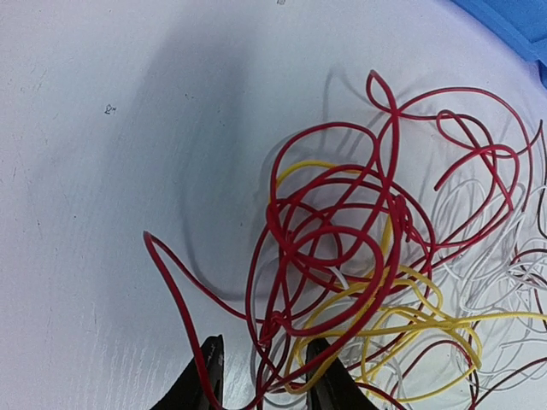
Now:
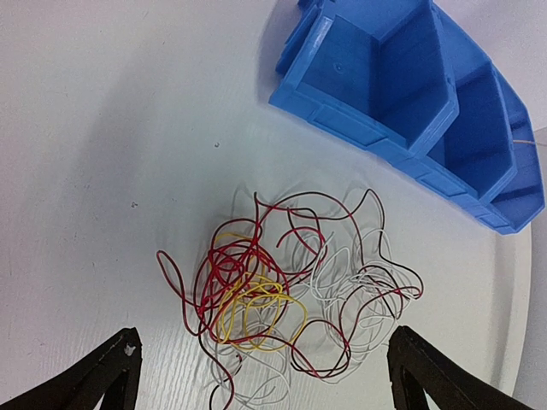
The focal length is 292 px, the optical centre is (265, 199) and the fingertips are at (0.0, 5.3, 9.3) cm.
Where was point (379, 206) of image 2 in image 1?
[543, 150]
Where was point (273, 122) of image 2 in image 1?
out of view
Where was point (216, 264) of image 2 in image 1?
[288, 233]
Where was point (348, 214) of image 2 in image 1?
[526, 146]
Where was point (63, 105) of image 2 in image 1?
out of view
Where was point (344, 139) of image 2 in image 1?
[500, 22]
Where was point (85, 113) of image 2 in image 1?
out of view
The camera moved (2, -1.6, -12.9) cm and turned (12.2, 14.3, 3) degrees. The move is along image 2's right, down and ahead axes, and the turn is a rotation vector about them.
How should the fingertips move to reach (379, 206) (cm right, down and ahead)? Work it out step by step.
Same point in image 1: (543, 150)
Lens distortion: too large to triangulate
Depth ~ 31.0 cm
Right of the camera ~ 12.8 cm
Down from the camera ~ 0.7 cm
From the fingertips = (right, down, depth) - fingertips = (12.8, 0.7, 31.0) - (0.0, 5.3, 9.3) = (12.8, -4.6, 21.7) cm
Between the fingers? no
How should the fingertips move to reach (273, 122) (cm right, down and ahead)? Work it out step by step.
Same point in image 1: out of view, so can't triangulate
Depth ~ 27.9 cm
Right of the camera ~ 0.8 cm
Down from the camera ~ -7.6 cm
From the fingertips = (right, down, depth) - fingertips = (0.8, -7.6, 27.9) - (0.0, 5.3, 9.3) = (0.8, -12.9, 18.6) cm
Between the fingers? no
